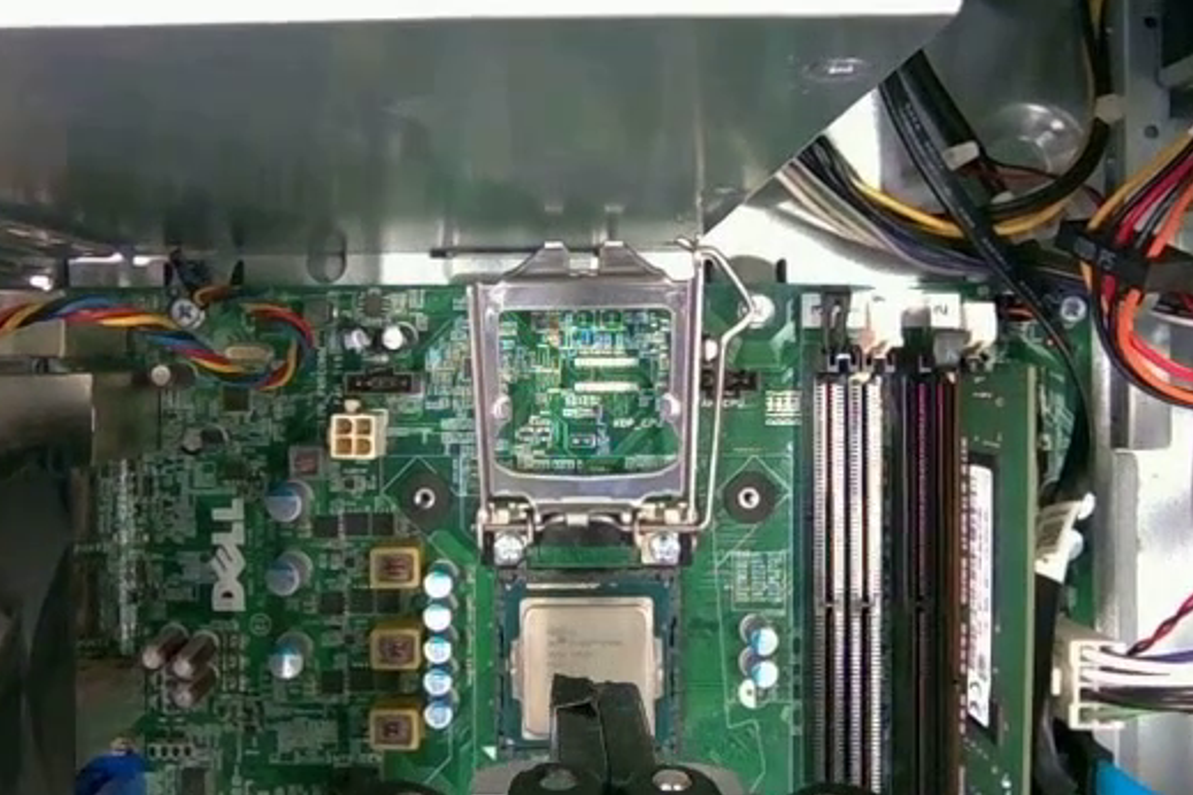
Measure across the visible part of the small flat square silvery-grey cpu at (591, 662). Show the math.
Actual span ≈ 3.2 cm
Endpoints: (515, 670), (655, 657)
Span in the image = √((655 - 515)² + (670 - 657)²) = 141 px
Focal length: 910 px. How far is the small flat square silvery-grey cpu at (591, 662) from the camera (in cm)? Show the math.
Distance from the camera = focal length × actual span / span in the image = 910 × 3.2 / 141 = 20.7 cm
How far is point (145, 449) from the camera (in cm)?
20.8
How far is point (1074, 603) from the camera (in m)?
0.214
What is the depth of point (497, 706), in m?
0.208
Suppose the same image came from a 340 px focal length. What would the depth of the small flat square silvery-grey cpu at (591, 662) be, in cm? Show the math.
Distance from the camera = focal length × actual span / span in the image = 340 × 3.2 / 141 = 7.7 cm
